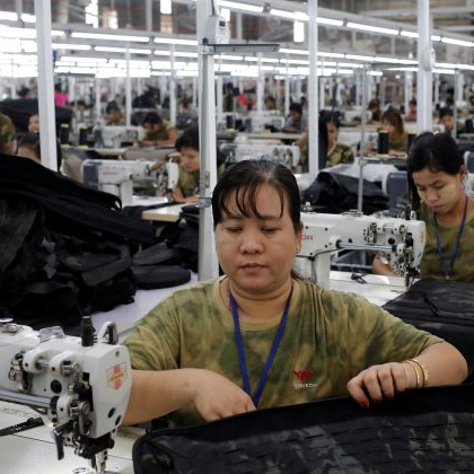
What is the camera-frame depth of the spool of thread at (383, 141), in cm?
539.8
